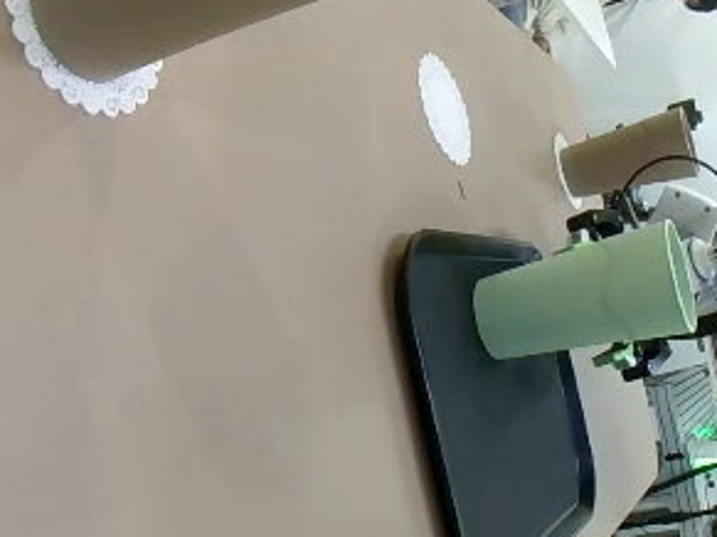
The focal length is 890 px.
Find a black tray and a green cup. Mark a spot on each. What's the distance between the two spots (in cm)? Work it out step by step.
Black tray: pixel (501, 422), depth ≈ 69.1 cm
Green cup: pixel (622, 286), depth ≈ 61.9 cm
Difference across the image ≈ 12.8 cm
Depth difference = 69.1 - 61.9 = 7.2 cm
Straight-line distance = √(difference across the image² + depth difference²) = √(12.8² + 7.2²) = 14.7 cm
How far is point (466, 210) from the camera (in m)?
0.731
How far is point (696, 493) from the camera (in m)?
2.293
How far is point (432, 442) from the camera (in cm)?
56.5
